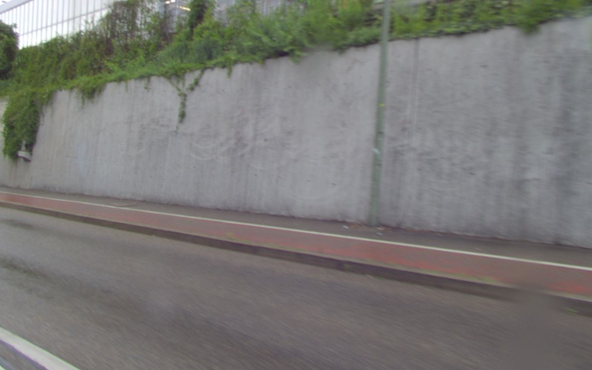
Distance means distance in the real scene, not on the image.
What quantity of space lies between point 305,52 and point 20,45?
22065 millimetres

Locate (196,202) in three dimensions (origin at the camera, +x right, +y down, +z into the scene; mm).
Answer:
(-2574, 420, 12665)

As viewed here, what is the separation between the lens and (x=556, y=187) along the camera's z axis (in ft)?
24.1

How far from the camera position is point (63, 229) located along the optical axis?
10.5 m

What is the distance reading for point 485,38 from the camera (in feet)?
26.5

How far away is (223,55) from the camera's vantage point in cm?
1356

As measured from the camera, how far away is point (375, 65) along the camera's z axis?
936 centimetres

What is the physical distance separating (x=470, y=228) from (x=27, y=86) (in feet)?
72.9

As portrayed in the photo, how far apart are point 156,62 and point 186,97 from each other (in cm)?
407

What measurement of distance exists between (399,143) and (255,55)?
15.9 feet

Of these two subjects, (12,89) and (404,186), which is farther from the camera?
(12,89)

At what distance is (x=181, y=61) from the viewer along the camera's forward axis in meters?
14.4

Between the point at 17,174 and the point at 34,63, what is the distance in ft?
18.2

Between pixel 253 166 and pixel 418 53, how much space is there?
14.8 feet

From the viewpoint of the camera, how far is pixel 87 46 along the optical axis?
64.8 feet

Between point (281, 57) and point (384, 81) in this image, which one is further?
point (281, 57)

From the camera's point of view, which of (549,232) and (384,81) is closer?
(549,232)

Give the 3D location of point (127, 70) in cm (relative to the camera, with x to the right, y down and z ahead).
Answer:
(-580, -381, 1642)

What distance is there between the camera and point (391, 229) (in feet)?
29.1

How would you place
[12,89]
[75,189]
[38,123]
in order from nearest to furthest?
[75,189] → [38,123] → [12,89]

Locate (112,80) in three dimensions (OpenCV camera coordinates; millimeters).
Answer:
(-6331, -3485, 16464)

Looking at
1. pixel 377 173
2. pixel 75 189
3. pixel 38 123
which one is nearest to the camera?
pixel 377 173

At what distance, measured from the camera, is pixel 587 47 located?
7.14m
